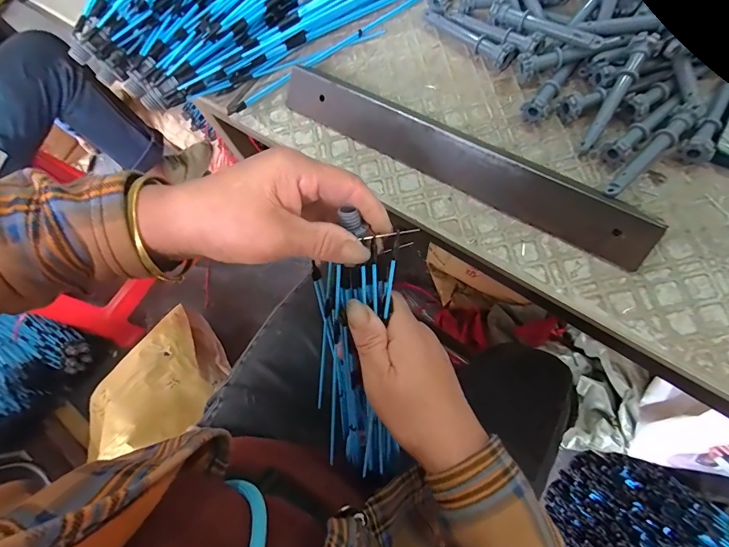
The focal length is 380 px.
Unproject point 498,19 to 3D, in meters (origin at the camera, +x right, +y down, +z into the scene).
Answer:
(0.116, -0.219, 0.329)

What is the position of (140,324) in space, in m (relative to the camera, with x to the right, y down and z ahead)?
(-0.656, 0.150, 1.120)

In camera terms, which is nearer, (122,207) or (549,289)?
(122,207)

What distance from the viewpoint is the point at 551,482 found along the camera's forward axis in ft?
2.904

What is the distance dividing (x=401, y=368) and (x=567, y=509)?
0.799 metres

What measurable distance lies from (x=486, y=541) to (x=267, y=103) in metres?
0.378

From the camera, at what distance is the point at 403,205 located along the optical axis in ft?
1.019

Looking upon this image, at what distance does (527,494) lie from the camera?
22.5cm

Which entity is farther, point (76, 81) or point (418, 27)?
point (76, 81)

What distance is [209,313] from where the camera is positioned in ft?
3.644

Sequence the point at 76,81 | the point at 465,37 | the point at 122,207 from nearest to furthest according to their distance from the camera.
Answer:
the point at 122,207 → the point at 465,37 → the point at 76,81

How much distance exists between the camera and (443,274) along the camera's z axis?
41.49 inches

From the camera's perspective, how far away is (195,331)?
3.237ft

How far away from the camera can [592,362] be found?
823 mm

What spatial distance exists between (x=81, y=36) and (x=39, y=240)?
0.234 meters

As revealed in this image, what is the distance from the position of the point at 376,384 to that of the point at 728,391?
0.218m

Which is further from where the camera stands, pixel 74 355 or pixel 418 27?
pixel 74 355

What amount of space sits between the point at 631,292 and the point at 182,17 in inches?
17.36

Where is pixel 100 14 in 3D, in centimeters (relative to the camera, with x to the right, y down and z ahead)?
(-22.9, -22.5, 33.1)

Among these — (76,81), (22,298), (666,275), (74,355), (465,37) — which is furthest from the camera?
(74,355)

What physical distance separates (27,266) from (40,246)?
17 millimetres

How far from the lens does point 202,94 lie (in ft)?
1.163

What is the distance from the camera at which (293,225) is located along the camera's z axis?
0.213m
